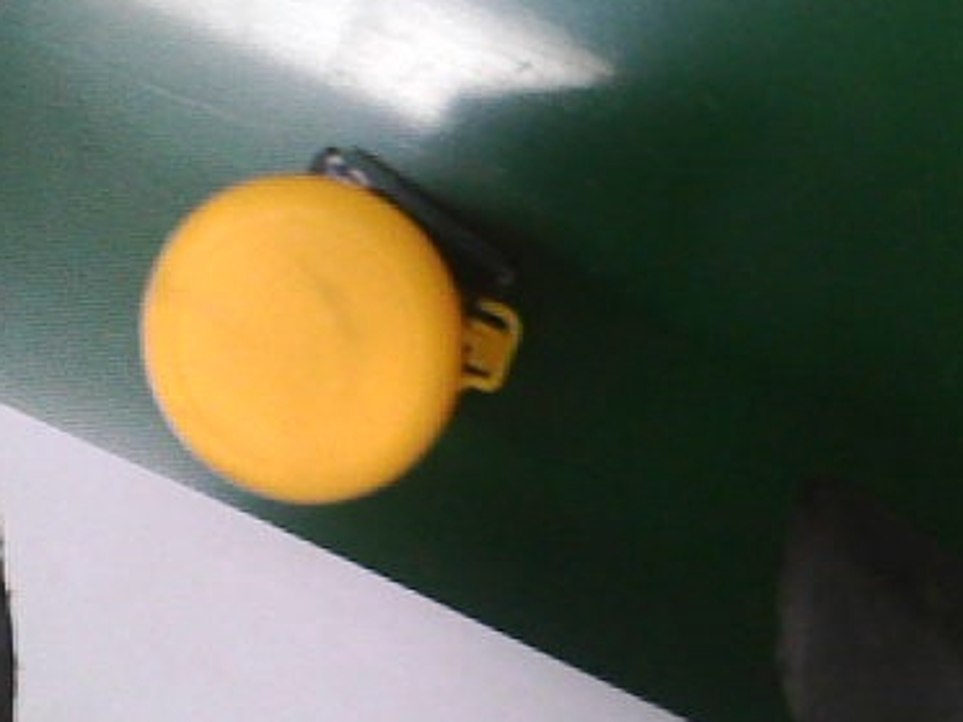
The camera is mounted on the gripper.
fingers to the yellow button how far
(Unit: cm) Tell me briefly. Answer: The yellow button lies roughly 4.8 cm from the fingertips.
